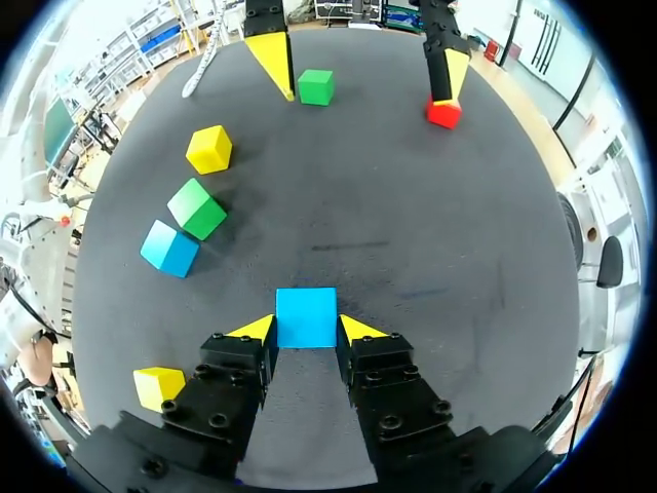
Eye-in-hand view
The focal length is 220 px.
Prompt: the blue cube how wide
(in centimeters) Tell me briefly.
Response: 2.9 cm

